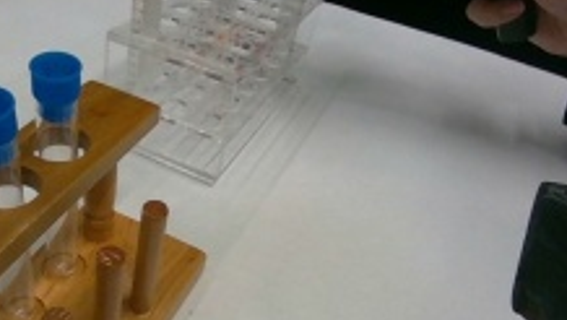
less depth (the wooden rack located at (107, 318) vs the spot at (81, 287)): The wooden rack located at (107, 318)
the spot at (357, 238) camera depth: 323 mm
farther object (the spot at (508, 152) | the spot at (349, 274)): The spot at (508, 152)
